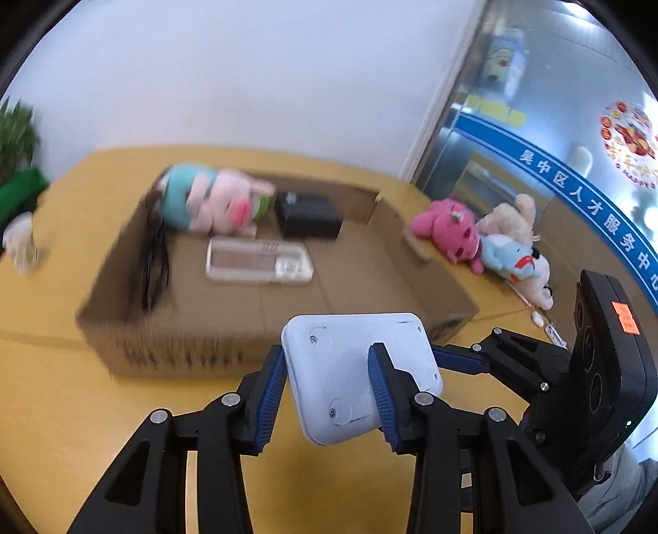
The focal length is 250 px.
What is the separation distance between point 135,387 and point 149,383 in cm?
1.7

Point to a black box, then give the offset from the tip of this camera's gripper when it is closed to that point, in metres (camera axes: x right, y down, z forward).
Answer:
[309,213], offset (-0.032, -0.153, 0.280)

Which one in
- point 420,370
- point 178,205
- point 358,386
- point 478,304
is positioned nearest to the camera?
point 358,386

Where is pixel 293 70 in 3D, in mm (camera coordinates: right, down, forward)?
(-119, -715, 612)

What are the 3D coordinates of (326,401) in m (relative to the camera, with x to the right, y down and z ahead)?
(-0.001, 0.050, 0.101)

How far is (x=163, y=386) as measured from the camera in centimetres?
19.4

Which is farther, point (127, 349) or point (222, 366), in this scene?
point (222, 366)

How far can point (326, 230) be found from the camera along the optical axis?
0.430 m

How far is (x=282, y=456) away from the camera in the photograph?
0.613 ft

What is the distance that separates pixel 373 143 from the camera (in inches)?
35.77

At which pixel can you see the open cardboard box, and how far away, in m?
(370,283), 0.399 m

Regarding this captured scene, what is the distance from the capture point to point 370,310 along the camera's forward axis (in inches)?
13.97

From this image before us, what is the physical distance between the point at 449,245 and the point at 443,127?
72.1 cm

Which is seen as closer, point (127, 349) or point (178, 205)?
point (127, 349)

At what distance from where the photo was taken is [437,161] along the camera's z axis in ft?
3.265

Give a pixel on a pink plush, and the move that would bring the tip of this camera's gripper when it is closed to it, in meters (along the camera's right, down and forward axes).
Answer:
[448, 230], offset (0.285, -0.164, 0.417)

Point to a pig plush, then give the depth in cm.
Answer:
(213, 197), 32.0 cm

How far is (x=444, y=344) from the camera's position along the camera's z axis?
0.344 meters

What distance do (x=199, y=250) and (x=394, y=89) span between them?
0.930 metres

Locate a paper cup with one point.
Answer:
(18, 242)

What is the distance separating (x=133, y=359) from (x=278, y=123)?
86.2 cm

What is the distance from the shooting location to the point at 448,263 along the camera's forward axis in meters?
0.573

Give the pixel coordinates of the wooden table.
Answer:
[62,411]
